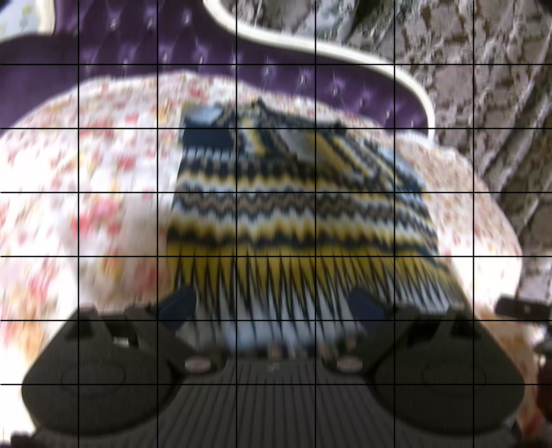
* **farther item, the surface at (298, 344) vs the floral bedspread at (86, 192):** The floral bedspread at (86, 192).
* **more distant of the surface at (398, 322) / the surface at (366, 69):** The surface at (366, 69).
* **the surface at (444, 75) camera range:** 560 millimeters.
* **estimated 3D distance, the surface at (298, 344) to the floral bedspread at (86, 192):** 228 millimeters.
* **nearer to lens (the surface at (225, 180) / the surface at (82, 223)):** The surface at (82, 223).
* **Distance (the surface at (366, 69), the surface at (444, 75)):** 283 millimeters.
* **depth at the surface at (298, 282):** 197 millimeters.
